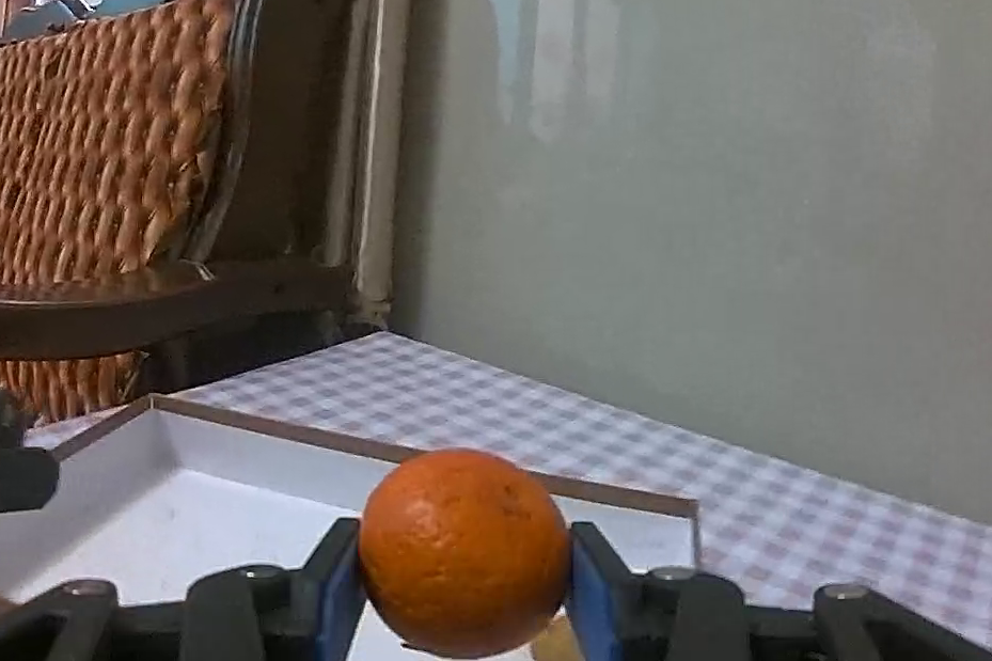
What's the minimum gripper opening that fits around the orange near [465, 543]?
Roughly 32mm
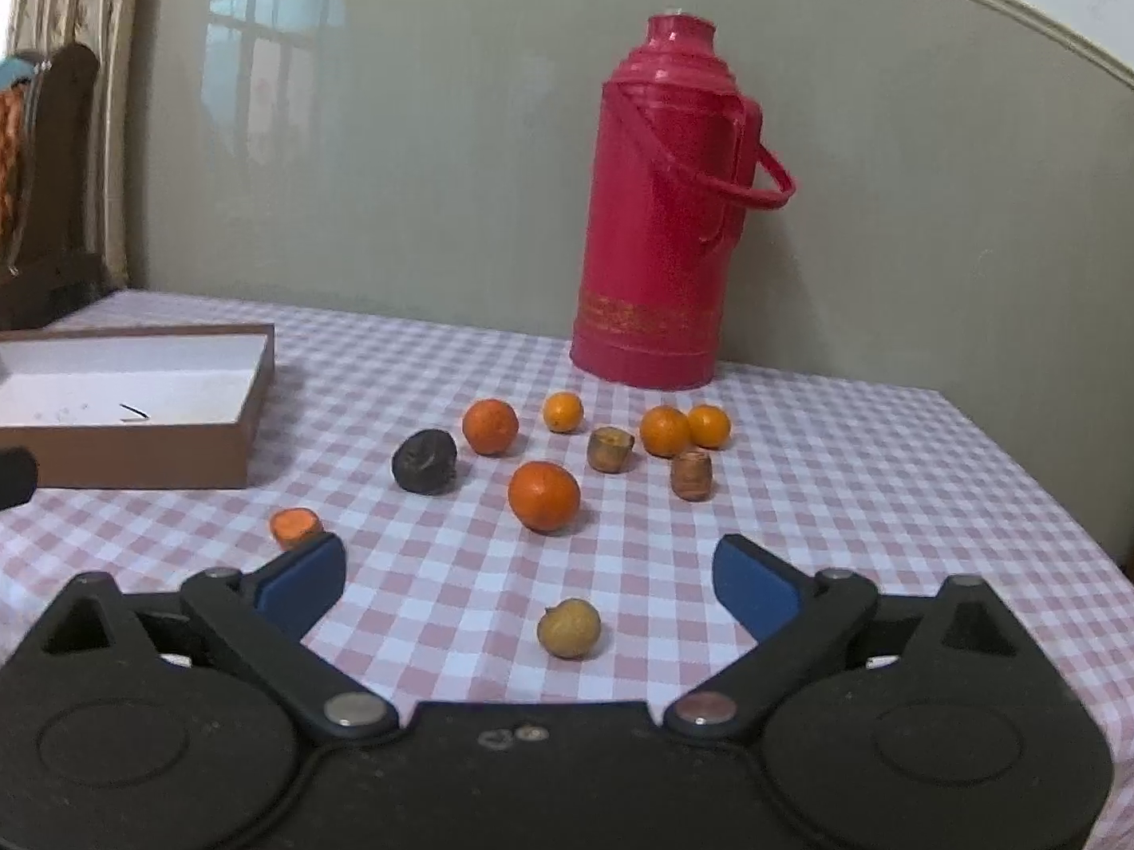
What's the minimum gripper opening that fits around the small round yellow-brown fruit near [571, 625]?
Roughly 28mm
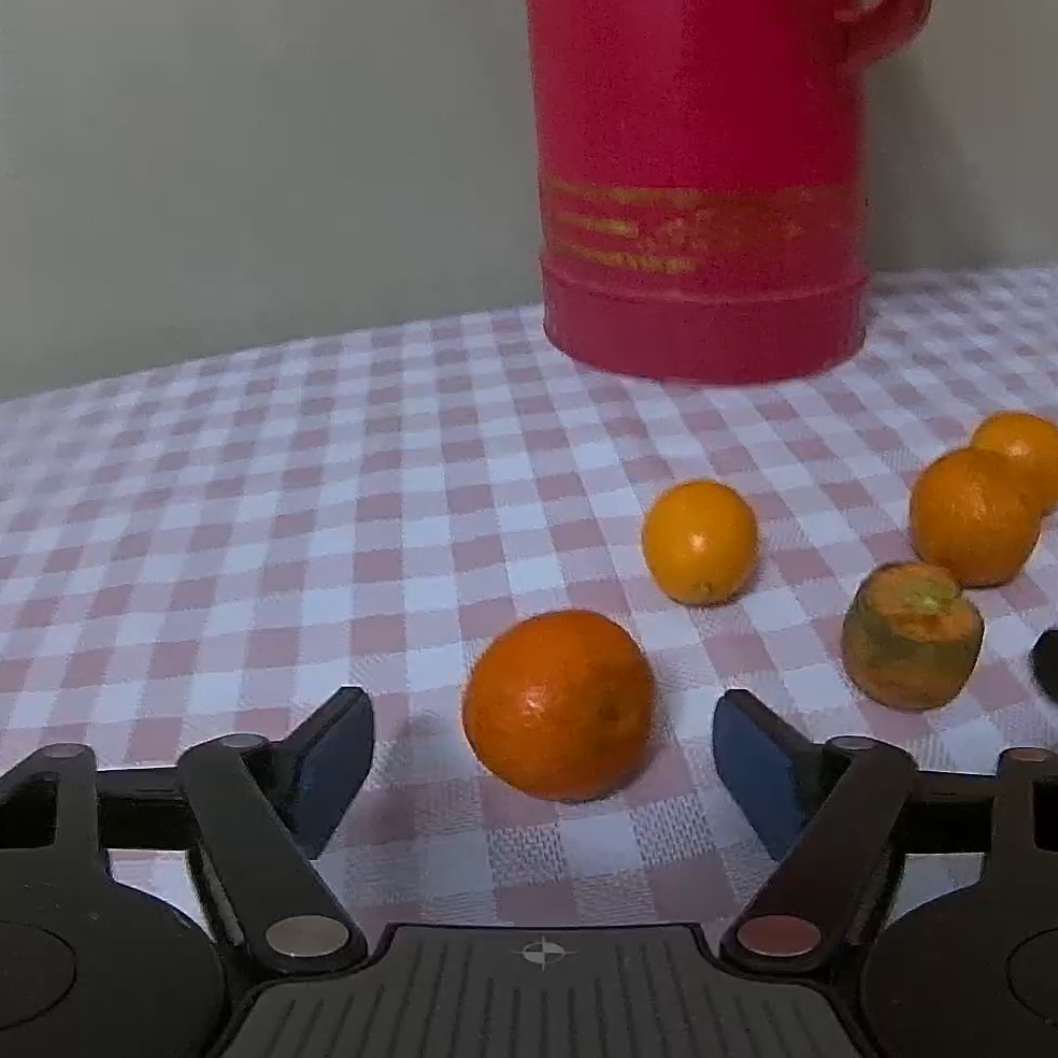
What's the minimum gripper opening that fits around the small orange near [558, 697]?
Roughly 37mm
